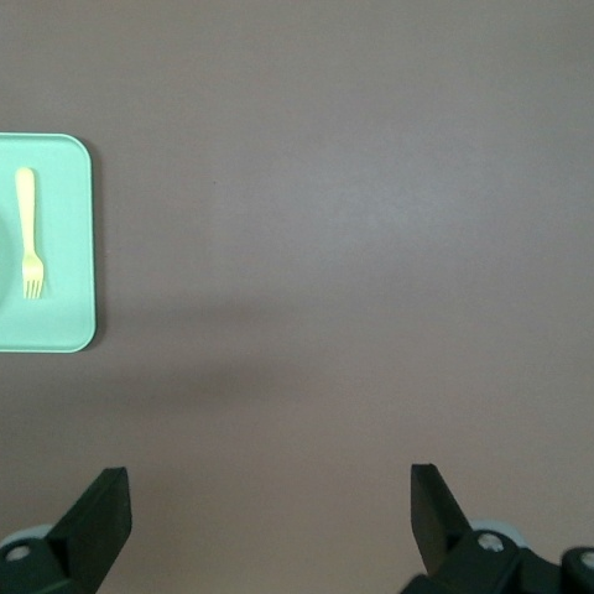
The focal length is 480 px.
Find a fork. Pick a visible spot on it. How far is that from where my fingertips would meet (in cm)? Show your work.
Where the fingertips would meet: pixel (270, 473), depth ≈ 16.4 cm
Fork: pixel (25, 180), depth ≈ 57.6 cm
Ahead = object depth - fingertip depth = 57.6 - 16.4 = 41.2 cm
Right of the fingertips ≈ -32.5 cm
Down from the fingertips ≈ -20.4 cm
Total distance = √(ahead² + right² + down²) = √(41.2² + (-32.5)² + (-20.4)²) = 56.3 cm
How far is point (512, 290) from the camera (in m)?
0.608
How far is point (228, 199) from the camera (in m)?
0.590
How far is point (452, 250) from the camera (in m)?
0.602
